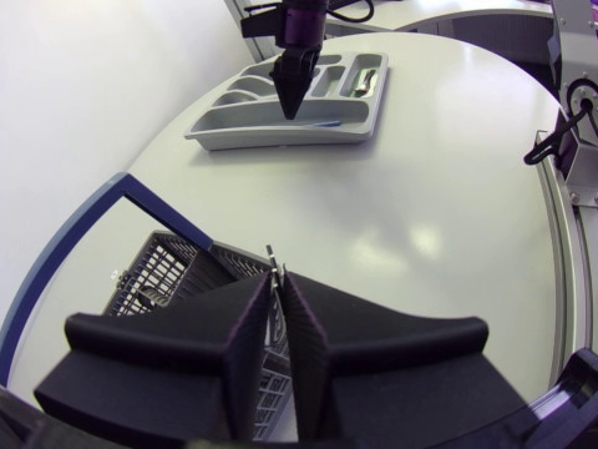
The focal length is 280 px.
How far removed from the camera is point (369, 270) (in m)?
0.281

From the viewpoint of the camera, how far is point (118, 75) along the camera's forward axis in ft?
1.940

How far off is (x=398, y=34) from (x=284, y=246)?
2.204 ft

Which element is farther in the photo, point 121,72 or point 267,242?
point 121,72

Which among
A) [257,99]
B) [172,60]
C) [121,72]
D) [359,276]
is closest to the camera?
[359,276]

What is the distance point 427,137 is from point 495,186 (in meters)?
0.124

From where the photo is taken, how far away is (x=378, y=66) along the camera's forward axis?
501 millimetres

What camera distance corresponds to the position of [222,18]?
893 millimetres

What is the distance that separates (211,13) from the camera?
83.8cm

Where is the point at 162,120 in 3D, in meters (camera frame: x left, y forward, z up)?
(0.421, 0.760, 0.320)

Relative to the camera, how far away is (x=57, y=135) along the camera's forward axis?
1.556 feet

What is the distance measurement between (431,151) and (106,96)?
2.536 feet

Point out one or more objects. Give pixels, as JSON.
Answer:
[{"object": "basket", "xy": [158, 281]}]

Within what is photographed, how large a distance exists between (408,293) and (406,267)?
28mm

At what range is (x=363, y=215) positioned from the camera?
32.3 cm

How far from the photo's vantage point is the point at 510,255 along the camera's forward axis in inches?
8.97

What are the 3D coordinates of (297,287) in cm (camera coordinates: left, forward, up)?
(0.0, 8.3, -1.9)

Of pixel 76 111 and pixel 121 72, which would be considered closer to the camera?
pixel 76 111
